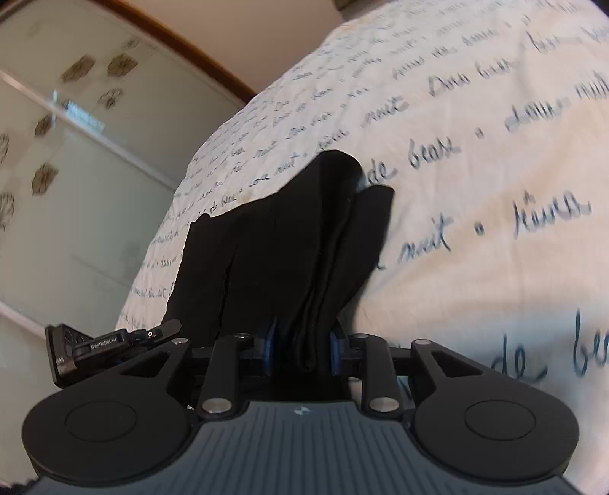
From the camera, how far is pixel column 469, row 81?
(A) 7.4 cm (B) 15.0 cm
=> (B) 15.0 cm
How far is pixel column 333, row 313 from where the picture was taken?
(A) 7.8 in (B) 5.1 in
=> (B) 5.1 in
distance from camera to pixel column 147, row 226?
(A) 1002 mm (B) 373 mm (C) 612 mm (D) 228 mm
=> (A) 1002 mm
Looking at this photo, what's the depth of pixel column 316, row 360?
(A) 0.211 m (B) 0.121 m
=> (B) 0.121 m
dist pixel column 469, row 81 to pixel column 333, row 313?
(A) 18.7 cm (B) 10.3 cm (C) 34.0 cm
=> (A) 18.7 cm
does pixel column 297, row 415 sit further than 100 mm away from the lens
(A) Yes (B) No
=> (B) No
